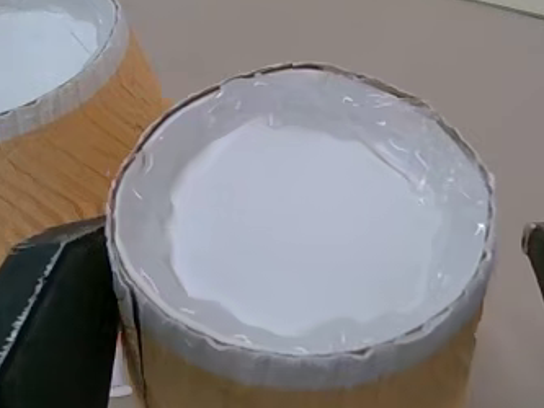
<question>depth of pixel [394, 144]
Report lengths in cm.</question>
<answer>~9.6 cm.</answer>
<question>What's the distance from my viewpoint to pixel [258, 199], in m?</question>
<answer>~0.089 m.</answer>
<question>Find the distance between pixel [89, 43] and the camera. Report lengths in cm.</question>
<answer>~12.9 cm.</answer>
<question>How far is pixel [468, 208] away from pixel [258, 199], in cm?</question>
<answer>~2.8 cm.</answer>
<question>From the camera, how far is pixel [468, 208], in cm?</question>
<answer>~8.5 cm.</answer>
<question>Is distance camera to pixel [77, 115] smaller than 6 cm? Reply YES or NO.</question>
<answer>NO.</answer>
